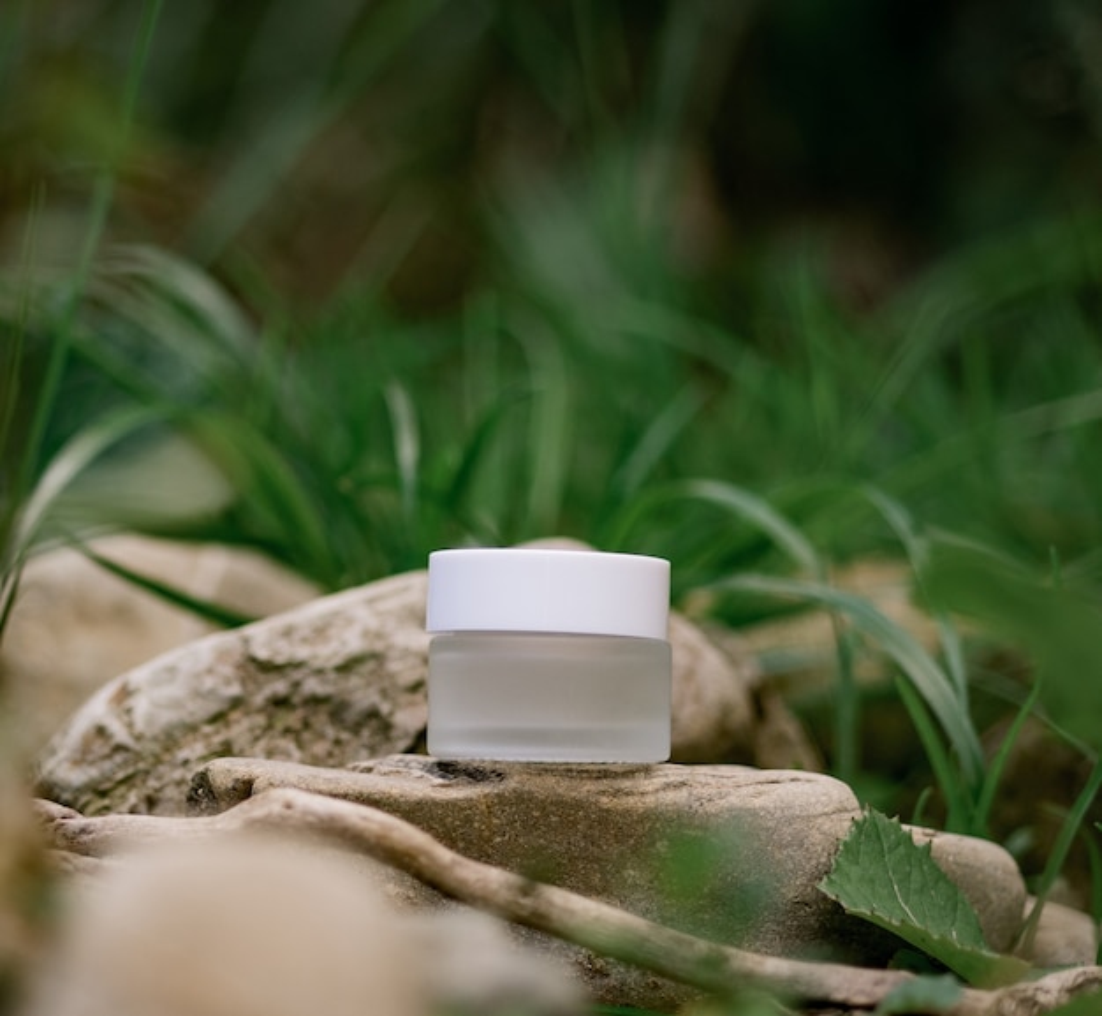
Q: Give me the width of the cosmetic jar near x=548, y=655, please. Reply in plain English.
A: To grasp the cosmetic jar near x=548, y=655, the gripper must open about 0.056 meters.
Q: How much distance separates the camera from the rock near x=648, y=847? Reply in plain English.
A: The camera depth at the rock near x=648, y=847 is 0.530 meters.
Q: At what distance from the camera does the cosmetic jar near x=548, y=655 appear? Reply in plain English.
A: The camera depth at the cosmetic jar near x=548, y=655 is 0.519 meters.
